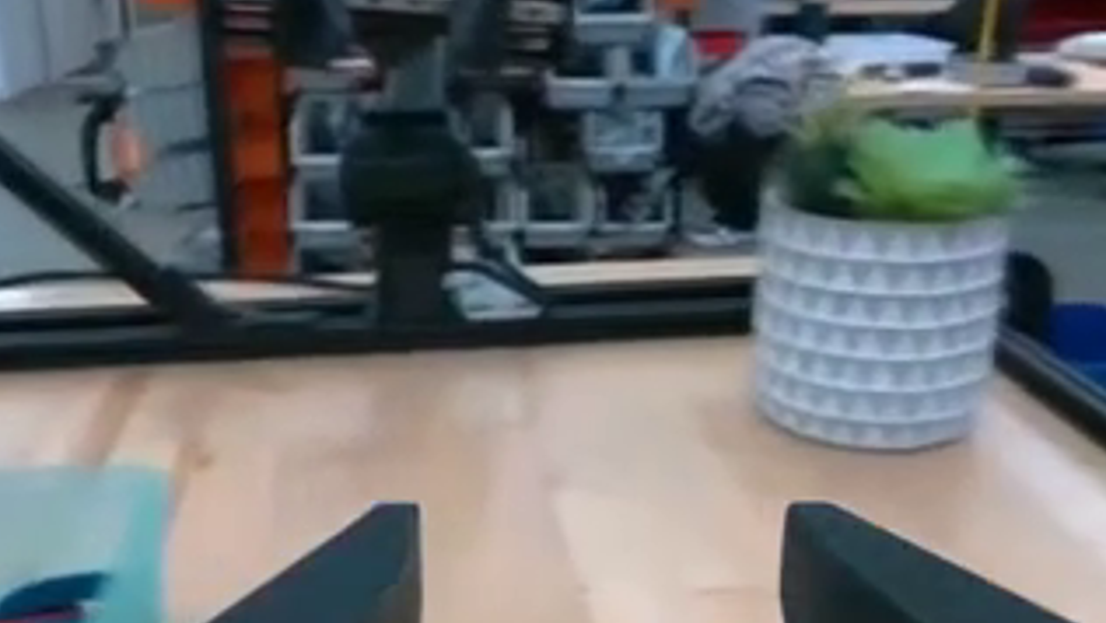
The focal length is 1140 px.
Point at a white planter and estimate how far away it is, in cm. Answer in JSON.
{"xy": [876, 292], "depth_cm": 57.5}
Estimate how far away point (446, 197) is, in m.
0.736
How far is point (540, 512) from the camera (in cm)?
55.5
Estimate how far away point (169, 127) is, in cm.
265.3
